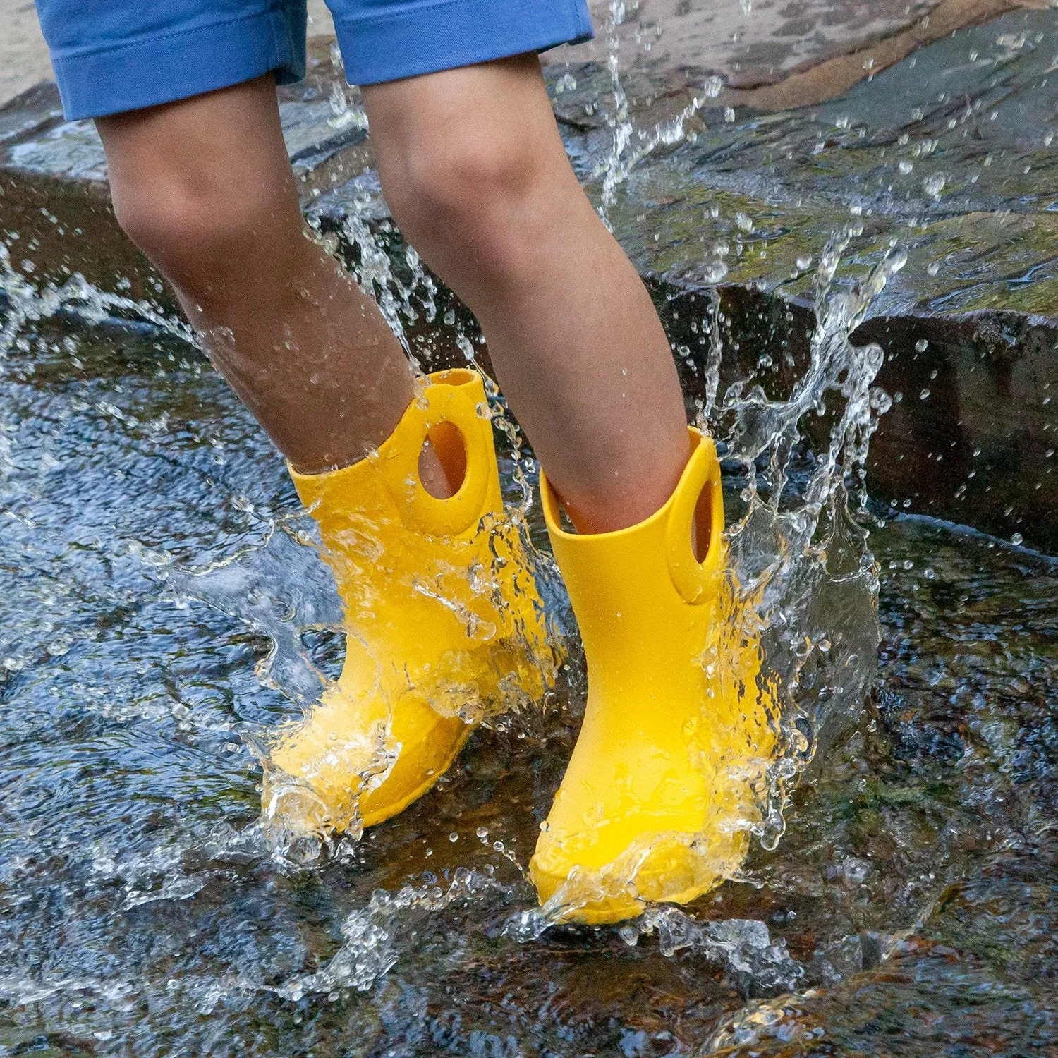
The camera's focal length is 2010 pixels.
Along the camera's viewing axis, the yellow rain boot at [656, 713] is 36 in out.
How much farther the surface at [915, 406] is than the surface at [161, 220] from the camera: 11 in.
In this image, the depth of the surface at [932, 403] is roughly 45 in.
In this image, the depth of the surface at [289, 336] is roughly 37 in.
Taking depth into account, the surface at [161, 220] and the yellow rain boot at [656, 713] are 12 in apart.
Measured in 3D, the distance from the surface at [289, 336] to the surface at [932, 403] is 16 in.
